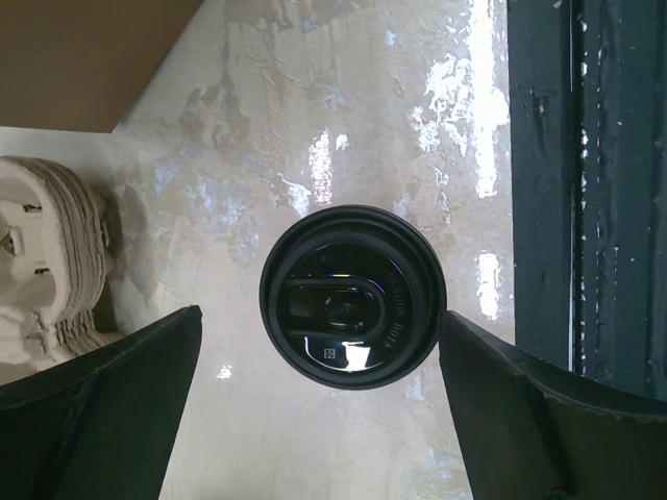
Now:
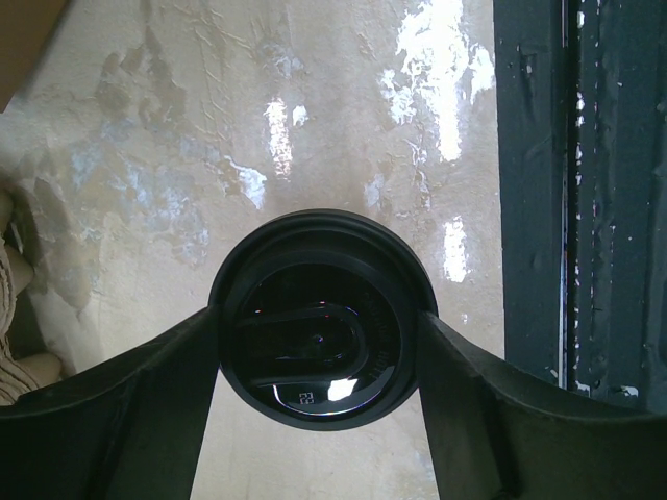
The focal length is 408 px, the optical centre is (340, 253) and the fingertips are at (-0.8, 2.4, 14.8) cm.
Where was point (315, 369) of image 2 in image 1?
[339, 331]
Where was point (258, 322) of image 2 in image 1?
[302, 284]
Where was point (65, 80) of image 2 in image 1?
[157, 109]
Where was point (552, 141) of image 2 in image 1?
[562, 171]
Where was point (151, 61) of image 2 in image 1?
[225, 96]
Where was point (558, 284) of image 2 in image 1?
[567, 301]
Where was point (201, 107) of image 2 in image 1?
[262, 133]
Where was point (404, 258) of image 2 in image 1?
[426, 254]
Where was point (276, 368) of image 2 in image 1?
[309, 324]
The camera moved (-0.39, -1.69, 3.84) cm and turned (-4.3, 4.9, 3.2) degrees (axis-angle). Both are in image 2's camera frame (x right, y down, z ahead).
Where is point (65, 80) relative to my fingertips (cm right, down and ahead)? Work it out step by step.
In image 1: (157, 109)
Lens distortion: small
Without the rotation = (157, 109) rotated by (4.3, -4.9, -3.2) degrees = (98, 78)
Disparity in x = 98 − 65 = 33 px
Pixels from centre = 98 − 340 = -242 px
Depth = (focal length × move right − pixels from centre × move ahead) / disparity = (408 × (-0.39) − (-242) × 3.84) / 33 = (-159.12 − (-929.28)) / 33 = 770.16 / 33 = 23.3 cm
Right of the camera ≈ -16.0 cm
Down from the camera ≈ -10.0 cm
From the fingertips = (right, down, depth) − fingertips = (-16.0, -10.0, 23.3) − (-0.8, 2.4, 14.8) = (-15.2, -12.4, 8.5) cm
If I closed now, would that point be between the fingertips? no
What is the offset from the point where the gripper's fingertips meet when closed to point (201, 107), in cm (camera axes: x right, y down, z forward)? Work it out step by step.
In image 1: (262, 133)
Lens distortion: small
Without the rotation = (262, 133) rotated by (4.3, -4.9, -3.2) degrees = (215, 102)
Disparity in x = 215 − 201 = 14 px
Pixels from centre = 215 − 340 = -125 px
Depth = (focal length × move right − pixels from centre × move ahead) / disparity = (408 × (-0.39) − (-125) × 3.84) / 14 = (-159.12 − (-480)) / 14 = 320.88 / 14 = 22.9 cm
Right of the camera = (x − centre x) × depth / focal length = (201 − 340) × 22.9 / 408 = -7.8 cm
Down from the camera = (y − centre y) × depth / focal length = (107 − 253) × 22.9 / 408 = -8.2 cm
From the fingertips = (right, down, depth) − fingertips = (-7.8, -8.2, 22.9) − (-0.8, 2.4, 14.8) = (-7.0, -10.6, 8.1) cm
If I closed now, would that point be between the fingertips? no
